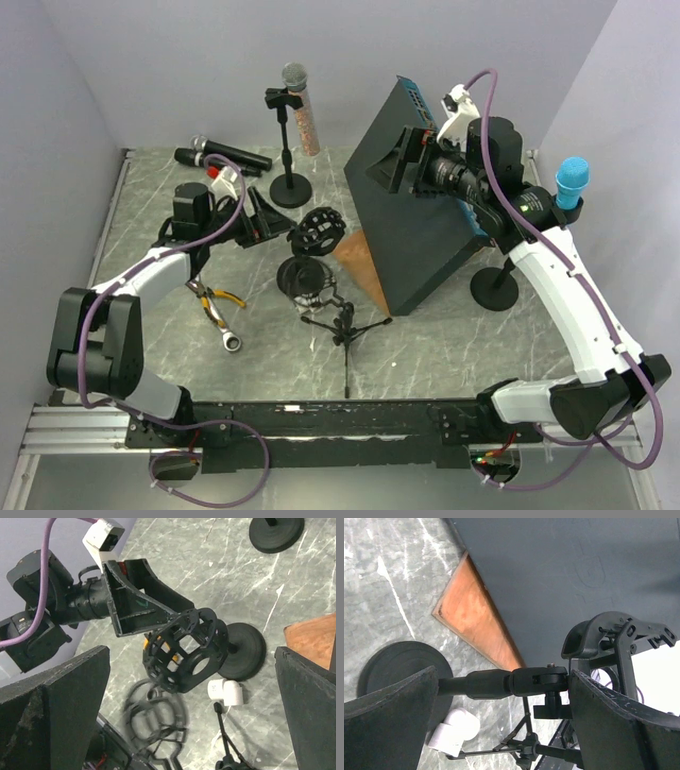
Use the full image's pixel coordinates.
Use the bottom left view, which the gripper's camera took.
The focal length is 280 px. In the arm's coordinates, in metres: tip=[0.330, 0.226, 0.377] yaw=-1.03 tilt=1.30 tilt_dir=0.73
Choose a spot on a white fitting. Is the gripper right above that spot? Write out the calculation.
White fitting: pixel (227, 692)
Spot straight below the gripper: (325, 700)
Error right in the image ~ -0.152 m
Error up in the image ~ 0.018 m
Image right, in the arm's axes = (cos(yaw), sin(yaw)) = (cos(-1.03), sin(-1.03)) = (0.515, -0.857)
Image up, in the arm's axes = (-sin(yaw), cos(yaw)) = (0.857, 0.515)
Move = error right * image right + error up * image up = -0.152 * (0.515, -0.857) + 0.018 * (0.857, 0.515) = (-0.063, 0.140) m
New position = tip + move = (0.330, 0.226) + (-0.063, 0.140) = (0.267, 0.366) m
Distance to move = sqrt((-0.063)**2 + 0.140**2) = 0.154 m
Lined up (within 0.02 m)? 0.154 >= 0.02, so no
